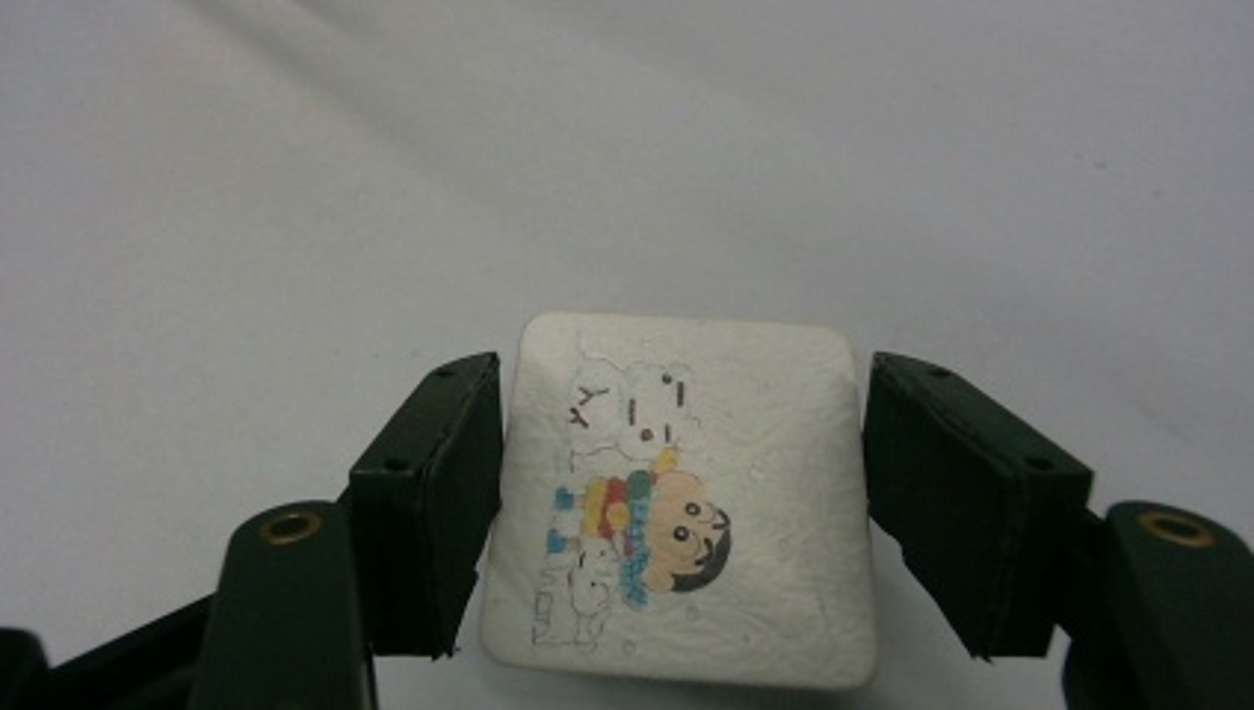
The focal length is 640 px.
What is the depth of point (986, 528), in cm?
6.8
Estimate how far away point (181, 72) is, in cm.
20.0
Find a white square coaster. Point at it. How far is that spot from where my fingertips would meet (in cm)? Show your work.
Where the fingertips would meet: at (676, 404), depth ≈ 11.2 cm
White square coaster: at (693, 442), depth ≈ 9.0 cm
Ahead = object depth − fingertip depth = 9.0 − 11.2 = -2.2 cm
Right of the fingertips ≈ 0.1 cm
Down from the fingertips ≈ 0.4 cm
Straight-line distance = √(ahead² + right² + down²) = √((-2.2)² + 0.1² + 0.4²) = 2.2 cm
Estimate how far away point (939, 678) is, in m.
0.11
